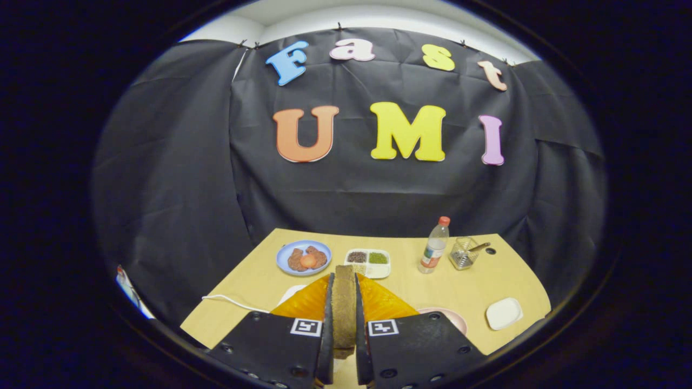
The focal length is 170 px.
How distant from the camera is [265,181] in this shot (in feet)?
2.59

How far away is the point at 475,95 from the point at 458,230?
0.88 m

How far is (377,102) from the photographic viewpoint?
2.260 feet

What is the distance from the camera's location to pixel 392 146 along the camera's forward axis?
754mm

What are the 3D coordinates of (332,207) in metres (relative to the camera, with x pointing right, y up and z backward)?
(-0.090, -0.053, -0.835)

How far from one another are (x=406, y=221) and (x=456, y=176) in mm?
364

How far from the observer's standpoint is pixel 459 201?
2.527 ft

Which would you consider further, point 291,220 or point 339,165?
point 291,220

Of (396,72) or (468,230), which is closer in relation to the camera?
(396,72)

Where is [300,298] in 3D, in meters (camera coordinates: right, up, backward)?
(-0.033, -0.077, -0.094)

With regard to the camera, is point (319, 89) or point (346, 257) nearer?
point (346, 257)

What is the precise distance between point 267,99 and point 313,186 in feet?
2.00

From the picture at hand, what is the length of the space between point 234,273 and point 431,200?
2.972 feet

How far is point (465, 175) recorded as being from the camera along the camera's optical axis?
72.6cm

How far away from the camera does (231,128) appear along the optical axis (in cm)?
67.2

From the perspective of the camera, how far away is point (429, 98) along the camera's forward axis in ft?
2.11

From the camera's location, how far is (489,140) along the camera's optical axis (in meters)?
0.64

